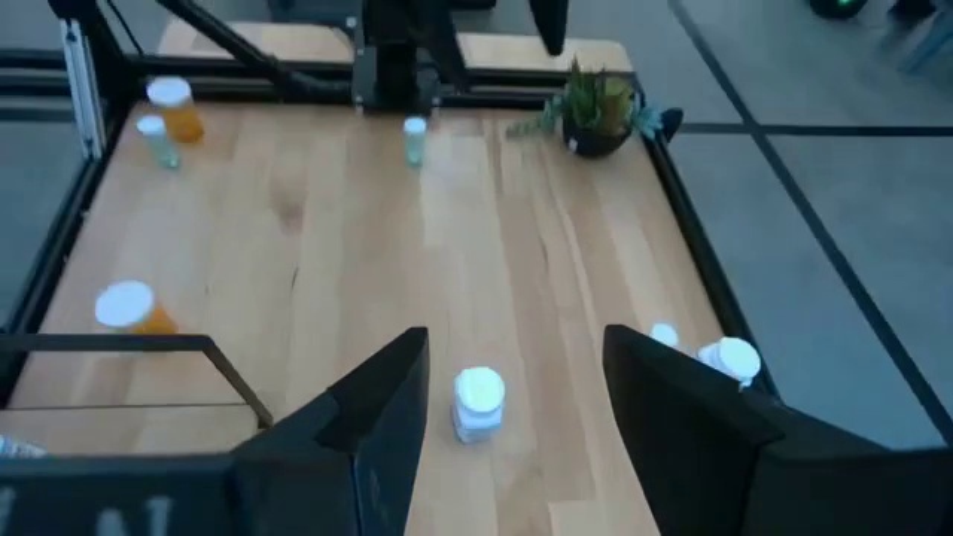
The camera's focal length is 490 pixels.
Should the end effector go left or right so it's aligned with the white bottle at (478, 384)? Answer: left
The cap at (127, 298) closer than 230 millimetres to the fingertips? Answer yes or no. Answer: no
In the gripper's own coordinates, how far up or down is the white bottle at (478, 384) from its approach axis? Answer: down: 178 millimetres
Depth reading at the white bottle at (478, 384)? Answer: about 402 millimetres
